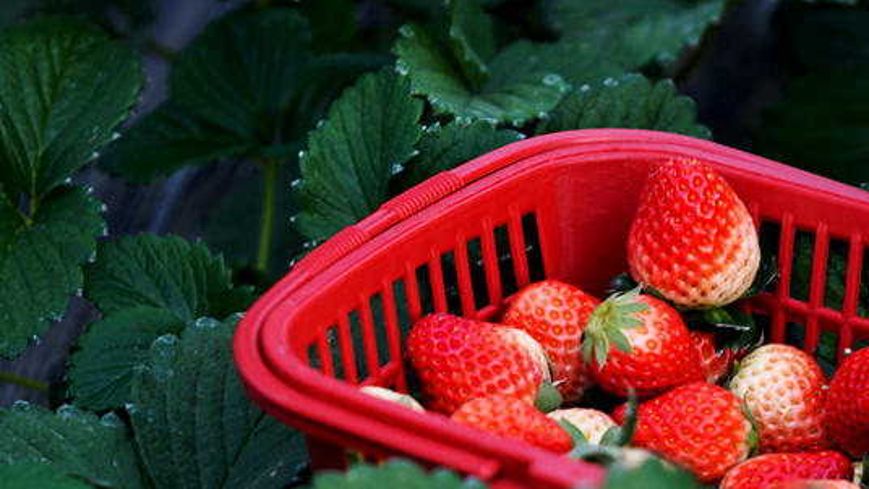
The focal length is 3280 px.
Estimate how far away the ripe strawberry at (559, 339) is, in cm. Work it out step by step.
Edge pixels: (564, 282), (565, 403)
Actual span ~ 3.7 cm
Span in the image = sqrt((565 - 564)**2 + (403 - 282)**2) = 121 px
Depth = focal length * actual span / span in the image = 3280 * 3.7 / 121 = 100.3 cm
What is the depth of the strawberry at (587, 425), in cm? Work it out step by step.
Edge pixels: (548, 412), (598, 444)
Actual span ~ 1.8 cm
Span in the image = sqrt((598 - 548)**2 + (444 - 412)**2) = 59 px
Depth = focal length * actual span / span in the image = 3280 * 1.8 / 59 = 100.1 cm
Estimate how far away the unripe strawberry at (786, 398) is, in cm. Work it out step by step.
Edge pixels: (779, 343), (779, 452)
Actual span ~ 3.3 cm
Span in the image = 452 - 343 = 109 px
Depth = focal length * actual span / span in the image = 3280 * 3.3 / 109 = 99.3 cm
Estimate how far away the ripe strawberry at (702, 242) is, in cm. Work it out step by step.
Edge pixels: (686, 157), (686, 310)
Actual span ~ 4.6 cm
Span in the image = 310 - 157 = 153 px
Depth = focal length * actual span / span in the image = 3280 * 4.6 / 153 = 98.6 cm
